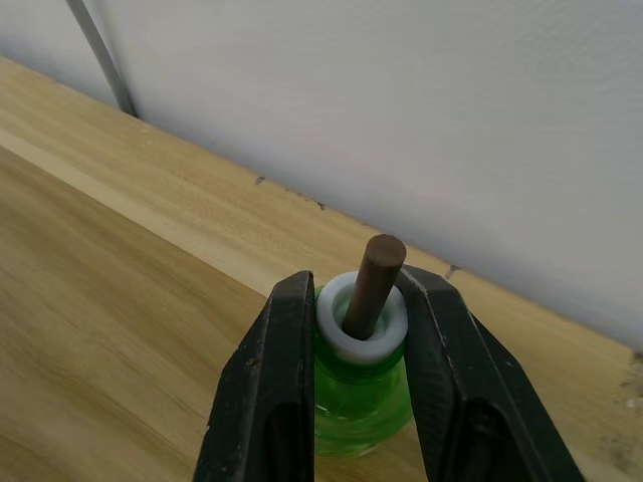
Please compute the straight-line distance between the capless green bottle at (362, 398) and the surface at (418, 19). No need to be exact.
0.14 m

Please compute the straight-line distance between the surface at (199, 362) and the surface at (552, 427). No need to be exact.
0.12 m

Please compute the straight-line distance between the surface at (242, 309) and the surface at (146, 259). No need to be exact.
0.05 m

